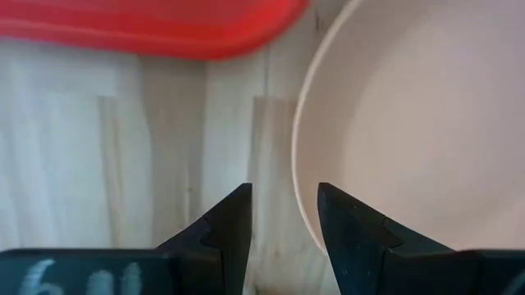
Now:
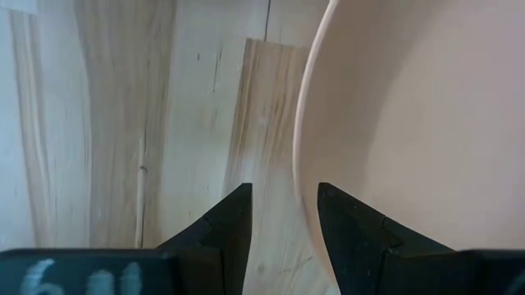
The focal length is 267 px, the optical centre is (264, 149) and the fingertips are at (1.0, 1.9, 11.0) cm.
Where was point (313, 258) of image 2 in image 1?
[315, 241]
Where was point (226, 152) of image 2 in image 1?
[246, 172]
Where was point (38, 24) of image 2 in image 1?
[116, 105]
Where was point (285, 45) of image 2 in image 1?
[279, 99]
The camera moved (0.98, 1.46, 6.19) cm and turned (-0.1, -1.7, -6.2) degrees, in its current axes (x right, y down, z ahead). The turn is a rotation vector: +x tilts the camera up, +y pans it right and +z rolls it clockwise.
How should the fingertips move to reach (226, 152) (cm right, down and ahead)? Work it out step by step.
Same point in image 1: (246, 172)
Lens distortion: small
Corrected for the turn = (246, 172) rotated by (0.1, 1.7, 6.2) degrees = (252, 170)
Shift in x = 252 − 226 = 26 px
Pixels from centre = 252 − 264 = -12 px
Depth = (focal length × move right − pixels from centre × move ahead) / shift = (267 × 0.98 − (-12) × 6.19) / 26 = (261.66 − (-74.28)) / 26 = 335.94 / 26 = 12.9 cm
Right of the camera = (x − centre x) × depth / focal length = (226 − 264) × 12.9 / 267 = -1.8 cm
Down from the camera = (y − centre y) × depth / focal length = (152 − 149) × 12.9 / 267 = 0.1 cm
Offset = (right, down, depth) − fingertips = (-1.8, 0.1, 12.9) − (1.0, 1.9, 11.0) = (-2.8, -1.8, 1.9) cm
Would the fingertips close on that exact spot? no
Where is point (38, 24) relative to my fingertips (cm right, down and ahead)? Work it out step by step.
Same point in image 1: (116, 105)
Lens distortion: small
Corrected for the turn = (116, 105) rotated by (0.1, 1.7, 6.2) degrees = (132, 90)
Shift in x = 132 − 38 = 94 px
Pixels from centre = 132 − 264 = -132 px
Depth = (focal length × move right − pixels from centre × move ahead) / shift = (267 × 0.98 − (-132) × 6.19) / 94 = (261.66 − (-817.08)) / 94 = 1078.74 / 94 = 11.5 cm
Right of the camera ≈ -9.9 cm
Down from the camera ≈ -5.5 cm
Offset = (right, down, depth) − fingertips = (-9.9, -5.5, 11.5) − (1.0, 1.9, 11.0) = (-10.9, -7.4, 0.5) cm
Would the fingertips close on that exact spot? no
